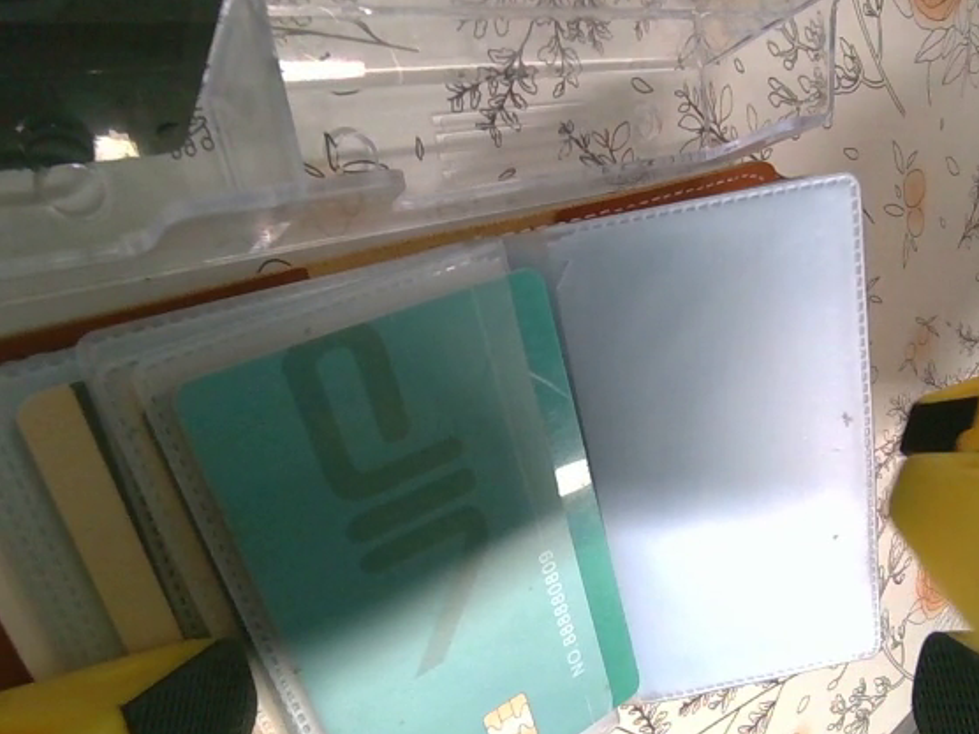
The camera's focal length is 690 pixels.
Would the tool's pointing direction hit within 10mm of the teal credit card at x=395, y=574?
no
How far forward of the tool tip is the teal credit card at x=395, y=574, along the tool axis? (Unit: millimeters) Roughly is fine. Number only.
12
